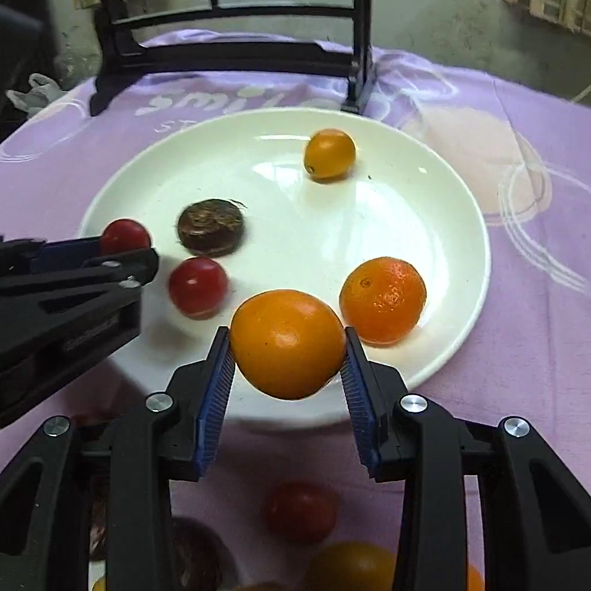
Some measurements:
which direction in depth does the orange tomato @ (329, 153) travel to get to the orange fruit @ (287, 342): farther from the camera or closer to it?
closer

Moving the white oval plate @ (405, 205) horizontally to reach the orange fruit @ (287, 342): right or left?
left

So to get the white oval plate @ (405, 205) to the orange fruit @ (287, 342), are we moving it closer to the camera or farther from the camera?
closer

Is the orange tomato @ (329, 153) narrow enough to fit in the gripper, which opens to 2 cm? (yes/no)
no

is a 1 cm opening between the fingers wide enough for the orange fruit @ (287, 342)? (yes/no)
no

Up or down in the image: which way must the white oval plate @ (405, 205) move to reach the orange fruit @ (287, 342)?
down

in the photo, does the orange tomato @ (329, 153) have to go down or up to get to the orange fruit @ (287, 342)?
down

